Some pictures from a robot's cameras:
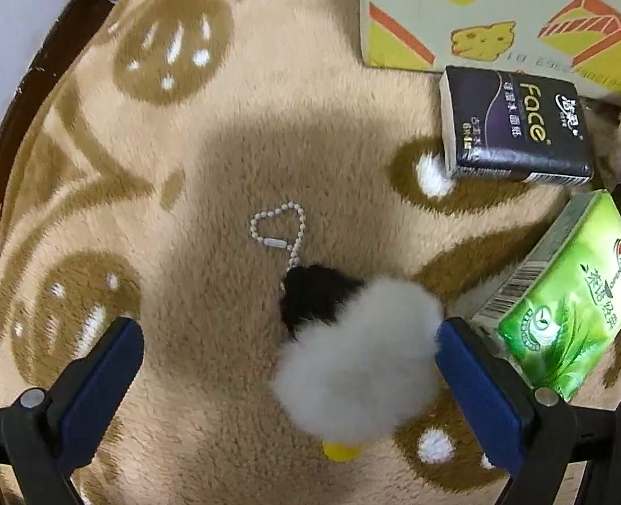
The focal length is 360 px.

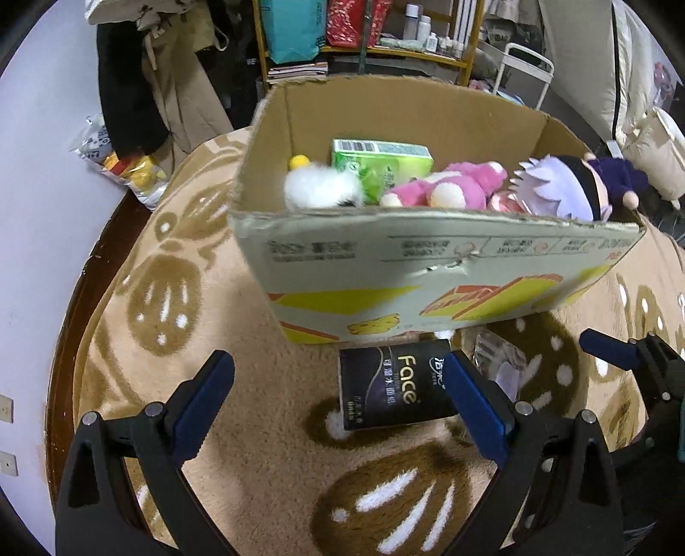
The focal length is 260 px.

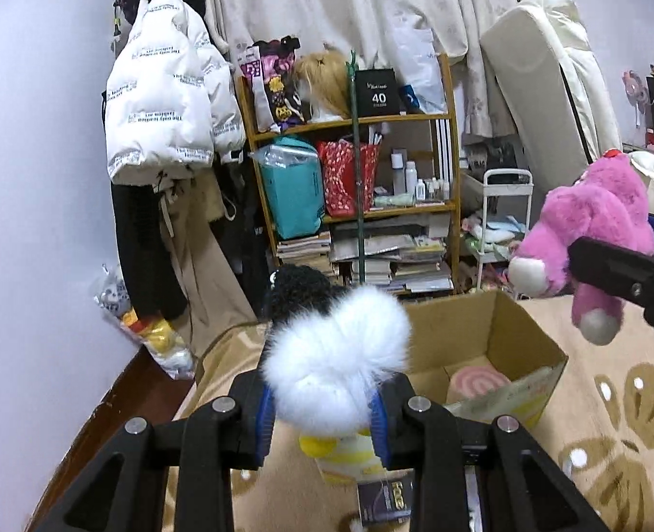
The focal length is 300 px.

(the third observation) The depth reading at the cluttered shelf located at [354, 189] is 37.8 in.
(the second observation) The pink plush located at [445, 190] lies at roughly 5.0 in from the camera.
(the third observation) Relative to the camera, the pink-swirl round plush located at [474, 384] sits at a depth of 10.4 in.
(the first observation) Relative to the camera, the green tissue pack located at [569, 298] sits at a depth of 3.9 in.
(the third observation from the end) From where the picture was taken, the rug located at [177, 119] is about 6.9 in away.
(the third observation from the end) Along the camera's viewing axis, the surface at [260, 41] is 6.7 in out.
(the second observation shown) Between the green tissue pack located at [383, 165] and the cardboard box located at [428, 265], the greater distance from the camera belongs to the green tissue pack.
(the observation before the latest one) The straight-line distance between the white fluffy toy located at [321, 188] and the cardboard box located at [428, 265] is 4.1 in.
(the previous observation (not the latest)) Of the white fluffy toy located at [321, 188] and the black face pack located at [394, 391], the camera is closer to the black face pack.
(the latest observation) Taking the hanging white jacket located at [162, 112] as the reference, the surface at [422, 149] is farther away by 23.0 in.
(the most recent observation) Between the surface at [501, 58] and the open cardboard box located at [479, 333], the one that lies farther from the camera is the surface at [501, 58].
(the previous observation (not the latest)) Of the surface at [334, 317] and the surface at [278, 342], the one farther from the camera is the surface at [278, 342].
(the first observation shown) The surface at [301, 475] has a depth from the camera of 5.3 in.
